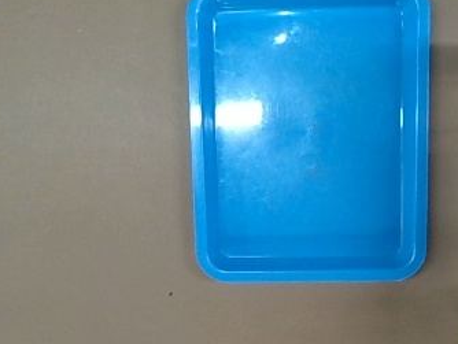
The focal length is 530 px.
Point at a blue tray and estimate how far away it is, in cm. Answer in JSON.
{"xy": [309, 69], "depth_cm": 60.4}
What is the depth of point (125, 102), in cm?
61.5
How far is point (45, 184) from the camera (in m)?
0.631
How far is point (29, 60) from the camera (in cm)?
61.0
